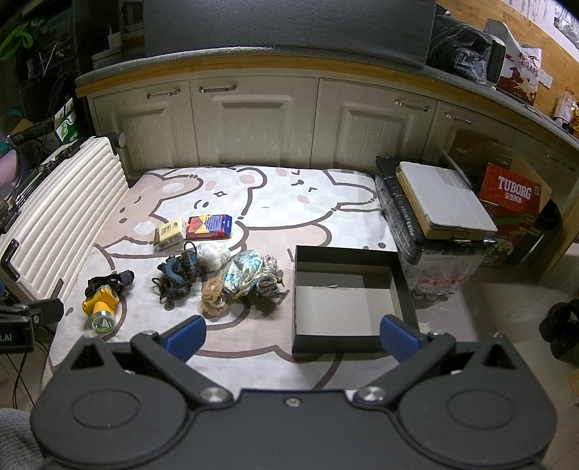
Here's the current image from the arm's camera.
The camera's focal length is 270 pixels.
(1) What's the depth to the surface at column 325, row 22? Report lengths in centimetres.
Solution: About 44.3 cm.
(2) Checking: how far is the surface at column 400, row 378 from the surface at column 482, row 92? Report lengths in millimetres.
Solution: About 845 mm.
